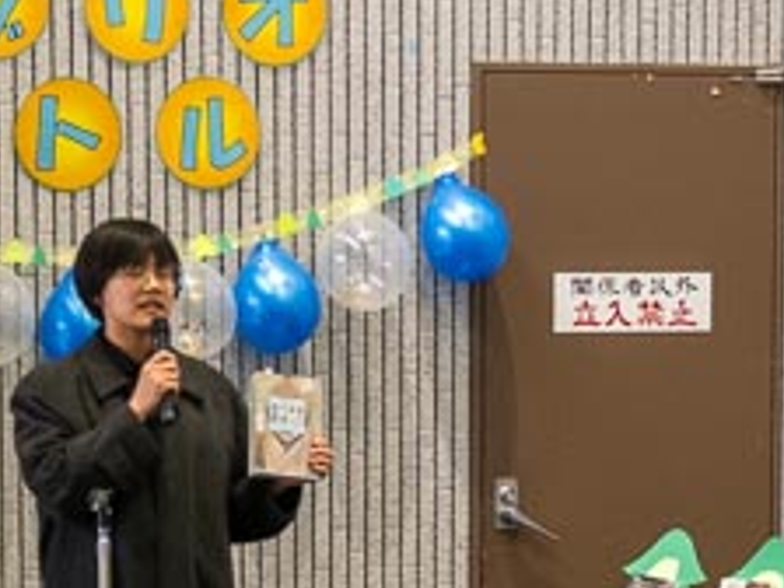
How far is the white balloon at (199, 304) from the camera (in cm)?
903.1
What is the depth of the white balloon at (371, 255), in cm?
920.3
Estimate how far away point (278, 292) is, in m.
8.961
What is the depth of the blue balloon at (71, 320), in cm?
874.2
